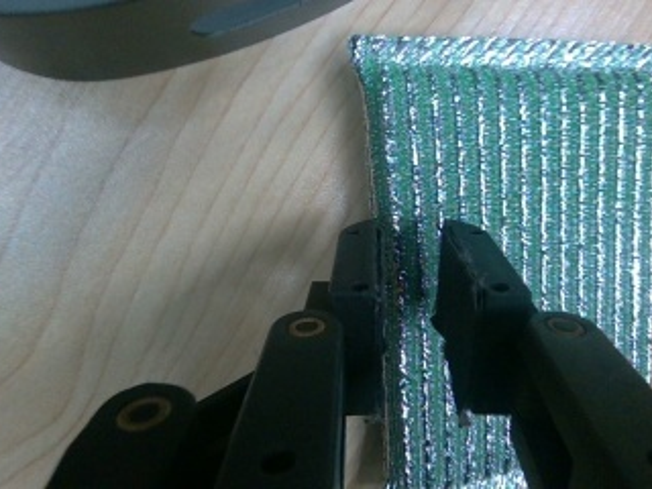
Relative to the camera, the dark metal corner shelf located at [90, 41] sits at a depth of 3.4 inches.
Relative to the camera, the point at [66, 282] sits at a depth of 4.5 inches.
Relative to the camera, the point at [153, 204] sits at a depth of 4.5 inches.
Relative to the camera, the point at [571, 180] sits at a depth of 4.3 inches.
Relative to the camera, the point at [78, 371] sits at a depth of 4.6 inches.
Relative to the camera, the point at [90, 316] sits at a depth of 4.6 inches.
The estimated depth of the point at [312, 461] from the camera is 1.9 inches.
